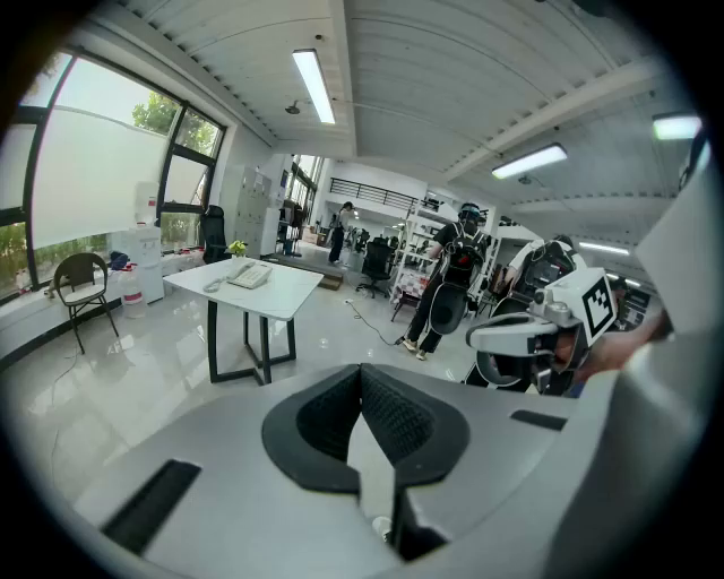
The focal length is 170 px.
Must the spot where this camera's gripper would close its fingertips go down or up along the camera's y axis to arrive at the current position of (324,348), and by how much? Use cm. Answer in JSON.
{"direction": "down", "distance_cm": 57.3}

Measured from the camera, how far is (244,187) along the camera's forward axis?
224.2 cm

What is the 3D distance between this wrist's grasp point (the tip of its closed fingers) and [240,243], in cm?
122.6

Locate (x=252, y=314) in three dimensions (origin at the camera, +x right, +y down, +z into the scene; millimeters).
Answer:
(-1214, 339, 1728)

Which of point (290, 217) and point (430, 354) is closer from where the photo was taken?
point (430, 354)

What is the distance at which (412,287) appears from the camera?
2294 millimetres

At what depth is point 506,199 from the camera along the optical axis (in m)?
3.01

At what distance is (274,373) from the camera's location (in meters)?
1.12

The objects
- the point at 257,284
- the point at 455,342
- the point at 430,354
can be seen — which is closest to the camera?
the point at 257,284

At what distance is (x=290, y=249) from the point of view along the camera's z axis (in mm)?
4472

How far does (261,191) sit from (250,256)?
1263 millimetres

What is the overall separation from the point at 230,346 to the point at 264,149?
154.08 inches

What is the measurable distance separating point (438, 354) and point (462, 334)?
107.5 centimetres

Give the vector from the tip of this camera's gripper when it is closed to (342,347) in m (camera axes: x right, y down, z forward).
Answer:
(-0.195, 0.593, 1.578)

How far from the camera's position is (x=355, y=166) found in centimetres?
464.9

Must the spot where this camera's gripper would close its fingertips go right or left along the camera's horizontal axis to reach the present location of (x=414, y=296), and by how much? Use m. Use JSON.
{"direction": "right", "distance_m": 0.759}

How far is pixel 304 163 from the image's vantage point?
15.666 feet

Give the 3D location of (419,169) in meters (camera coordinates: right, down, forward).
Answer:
(1.261, -2.496, 3.141)

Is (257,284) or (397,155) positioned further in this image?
(397,155)

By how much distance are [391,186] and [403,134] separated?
270.4 centimetres

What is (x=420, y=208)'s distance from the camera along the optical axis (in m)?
2.89

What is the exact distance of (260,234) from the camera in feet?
10.32

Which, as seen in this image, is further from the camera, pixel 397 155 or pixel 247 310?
pixel 397 155

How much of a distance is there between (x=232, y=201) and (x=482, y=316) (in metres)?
5.79

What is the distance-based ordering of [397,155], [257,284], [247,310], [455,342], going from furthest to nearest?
1. [397,155]
2. [455,342]
3. [257,284]
4. [247,310]

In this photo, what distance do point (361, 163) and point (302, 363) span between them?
3.86m

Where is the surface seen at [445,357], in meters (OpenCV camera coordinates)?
(1.052, 0.907, 1.896)
